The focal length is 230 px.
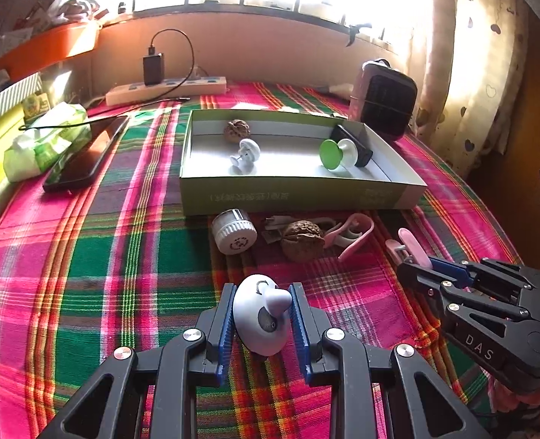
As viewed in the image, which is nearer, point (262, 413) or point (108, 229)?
point (262, 413)

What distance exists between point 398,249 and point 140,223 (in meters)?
0.21

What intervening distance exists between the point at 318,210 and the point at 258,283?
0.11 meters

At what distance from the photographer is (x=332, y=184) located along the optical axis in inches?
7.00

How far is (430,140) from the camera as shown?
483 mm

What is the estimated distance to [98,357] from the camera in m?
0.09

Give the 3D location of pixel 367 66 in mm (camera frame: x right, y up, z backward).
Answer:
(157, 246, -293)

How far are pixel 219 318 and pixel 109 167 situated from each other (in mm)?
219

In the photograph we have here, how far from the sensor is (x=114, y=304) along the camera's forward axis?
0.11 meters

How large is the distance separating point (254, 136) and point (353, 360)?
0.27 metres

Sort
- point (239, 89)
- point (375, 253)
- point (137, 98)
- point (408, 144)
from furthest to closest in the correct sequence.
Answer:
point (239, 89)
point (408, 144)
point (137, 98)
point (375, 253)

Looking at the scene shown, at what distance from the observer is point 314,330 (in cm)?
7.8

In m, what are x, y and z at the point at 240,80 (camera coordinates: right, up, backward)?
(-0.072, 0.359, -0.522)

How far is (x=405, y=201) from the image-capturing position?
0.22 meters

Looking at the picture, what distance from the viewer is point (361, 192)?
192mm

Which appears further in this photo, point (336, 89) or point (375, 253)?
point (336, 89)

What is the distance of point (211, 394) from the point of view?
0.09m

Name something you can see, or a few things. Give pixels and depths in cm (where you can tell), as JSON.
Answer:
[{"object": "white knob", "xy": [259, 314], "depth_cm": 9.3}, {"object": "phone", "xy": [85, 153], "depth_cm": 20.5}, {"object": "curtain", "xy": [467, 68]}]
